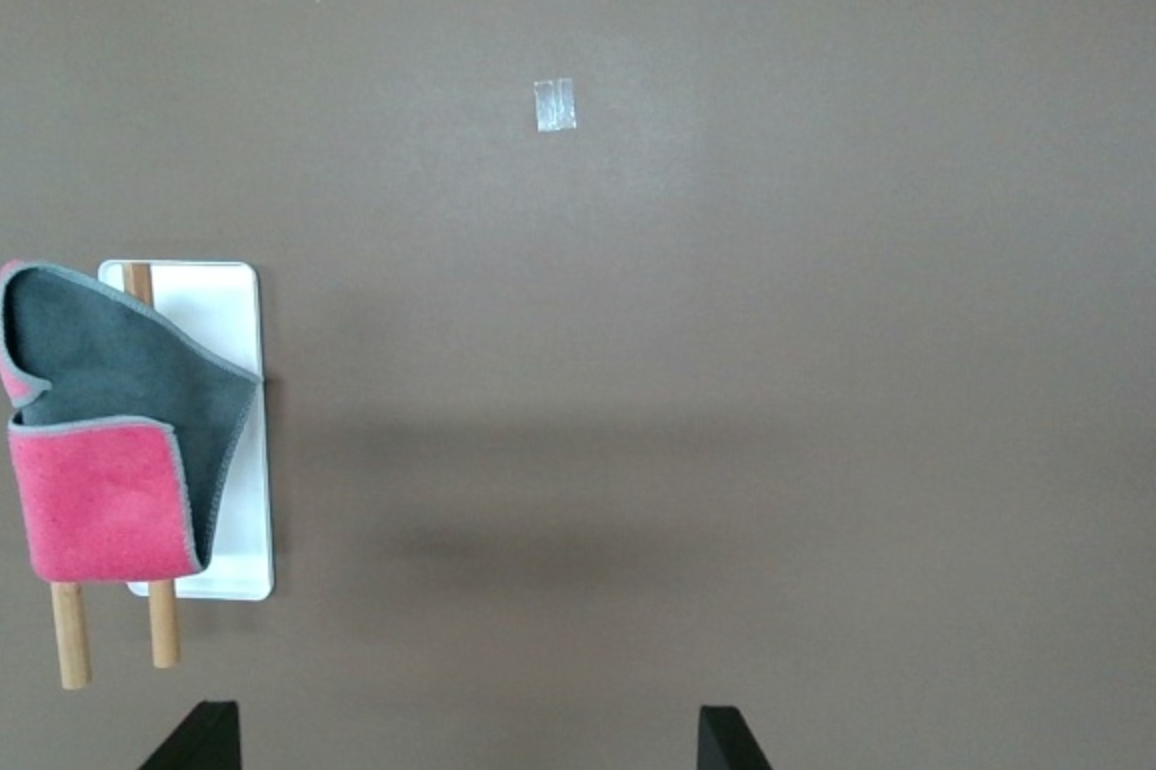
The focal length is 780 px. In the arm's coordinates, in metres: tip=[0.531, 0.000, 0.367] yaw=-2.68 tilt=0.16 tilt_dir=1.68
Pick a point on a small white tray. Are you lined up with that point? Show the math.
Small white tray: pixel (207, 299)
Where the gripper would land: (536, 384)
Offset right in the picture ≈ -0.221 m
Offset up in the picture ≈ 0.061 m
Picture right, in the arm's axes = (cos(yaw), sin(yaw)) = (cos(-2.68), sin(-2.68)) = (-0.895, -0.445)
Picture up, in the arm's axes = (-sin(yaw), cos(yaw)) = (0.445, -0.895)
Move = offset right * picture right + offset up * picture up = -0.221 * (-0.895, -0.445) + 0.061 * (0.445, -0.895) = (0.225, 0.044) m
Goal = tip + move = (0.531, 0.000) + (0.225, 0.044) = (0.756, 0.044) m
Length of the move = sqrt(0.225^2 + 0.044^2) = 0.229 m
Lined up (within 0.02 m)? 0.229 >= 0.02, so no
